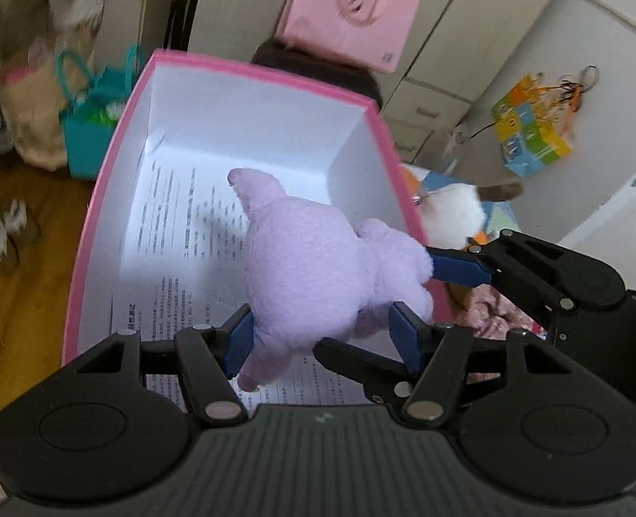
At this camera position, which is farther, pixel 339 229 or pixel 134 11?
pixel 134 11

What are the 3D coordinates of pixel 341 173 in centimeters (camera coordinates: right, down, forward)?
(2.4, -8.4, 33.6)

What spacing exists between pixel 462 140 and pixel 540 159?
428 millimetres

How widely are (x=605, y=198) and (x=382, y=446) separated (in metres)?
0.96

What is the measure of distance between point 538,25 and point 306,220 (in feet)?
4.24

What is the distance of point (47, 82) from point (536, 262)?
3.235ft

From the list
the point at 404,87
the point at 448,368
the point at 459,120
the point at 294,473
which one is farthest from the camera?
the point at 459,120

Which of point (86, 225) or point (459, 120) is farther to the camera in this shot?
point (459, 120)

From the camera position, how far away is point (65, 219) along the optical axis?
33.84 inches

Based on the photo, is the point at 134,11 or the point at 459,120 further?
the point at 459,120

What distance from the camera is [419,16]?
80.0cm

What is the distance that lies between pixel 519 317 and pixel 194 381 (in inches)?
12.71

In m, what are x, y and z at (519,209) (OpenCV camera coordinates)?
(0.631, -0.142, 0.940)

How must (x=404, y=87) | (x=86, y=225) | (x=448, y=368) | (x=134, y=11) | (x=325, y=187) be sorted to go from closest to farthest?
(x=448, y=368) < (x=86, y=225) < (x=325, y=187) < (x=134, y=11) < (x=404, y=87)

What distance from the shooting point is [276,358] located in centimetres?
14.3

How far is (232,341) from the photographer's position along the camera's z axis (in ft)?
0.36

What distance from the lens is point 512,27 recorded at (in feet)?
2.71

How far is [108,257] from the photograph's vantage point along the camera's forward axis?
186 millimetres

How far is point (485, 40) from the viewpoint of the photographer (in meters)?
0.88

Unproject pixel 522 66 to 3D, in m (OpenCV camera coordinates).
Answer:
(0.718, -0.654, 0.904)

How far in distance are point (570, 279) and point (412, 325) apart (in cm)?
10.1

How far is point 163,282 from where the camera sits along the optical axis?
244 millimetres

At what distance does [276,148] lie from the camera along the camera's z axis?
328mm
